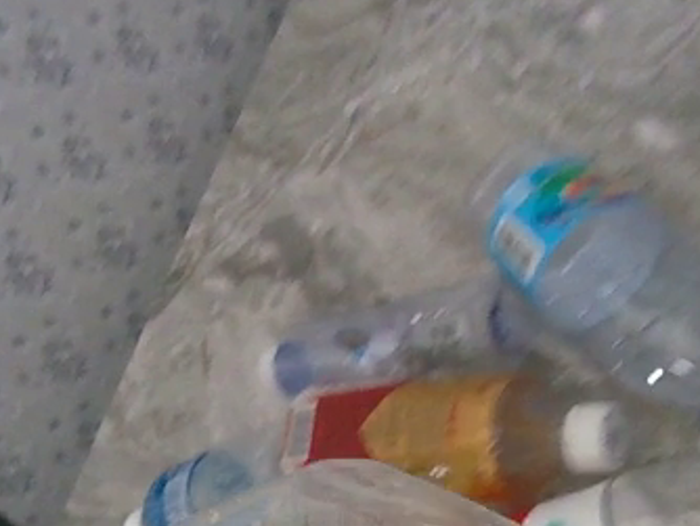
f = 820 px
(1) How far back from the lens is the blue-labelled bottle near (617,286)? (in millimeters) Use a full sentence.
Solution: Relative to the camera, the blue-labelled bottle near (617,286) sits at a depth of 362 mm.
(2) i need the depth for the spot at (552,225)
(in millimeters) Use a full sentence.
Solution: The spot at (552,225) appears at a camera distance of 386 mm.
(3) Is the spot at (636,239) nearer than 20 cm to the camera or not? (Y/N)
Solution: N.
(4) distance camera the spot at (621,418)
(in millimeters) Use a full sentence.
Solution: The range from the camera to the spot at (621,418) is 358 mm.
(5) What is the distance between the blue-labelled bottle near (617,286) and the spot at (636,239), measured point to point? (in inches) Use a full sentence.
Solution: Measured in 3D, the distance from the blue-labelled bottle near (617,286) to the spot at (636,239) is 0.9 in.
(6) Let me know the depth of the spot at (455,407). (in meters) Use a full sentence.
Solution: From where the picture was taken, the spot at (455,407) is about 0.382 m away.
